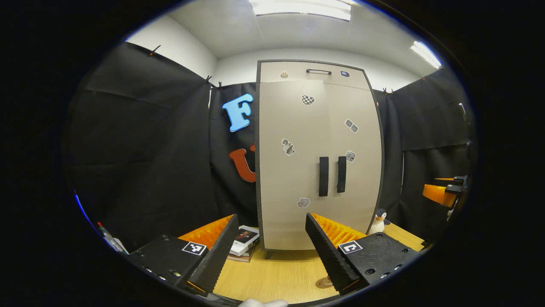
Pick the nearer of the beige cabinet @ (315, 162) and the surface at (210, 72).
A. the beige cabinet @ (315, 162)
B. the surface at (210, 72)
A. the beige cabinet @ (315, 162)
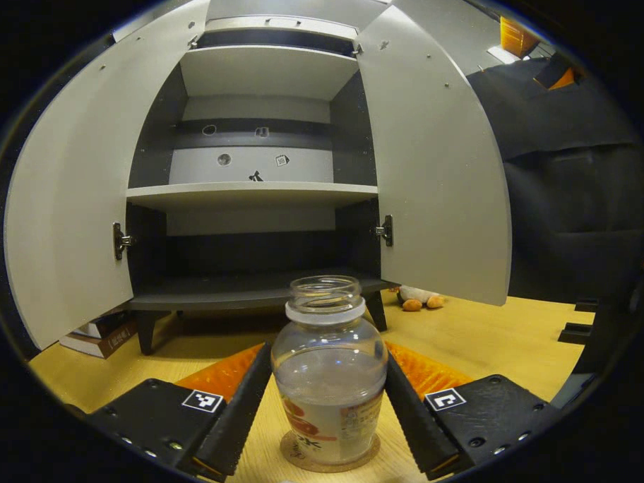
Pick the nearer of the surface at (328, 164) and the wooden worktop @ (493, 341).
A. the wooden worktop @ (493, 341)
B. the surface at (328, 164)
A. the wooden worktop @ (493, 341)
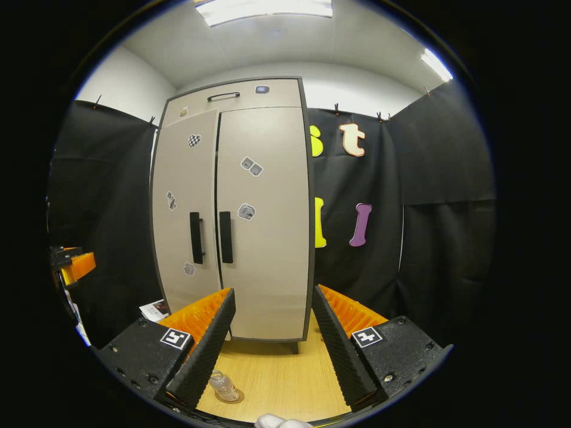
Pick the nearer of the surface at (321, 273) and the surface at (281, 293).
A. the surface at (281, 293)
B. the surface at (321, 273)
A. the surface at (281, 293)
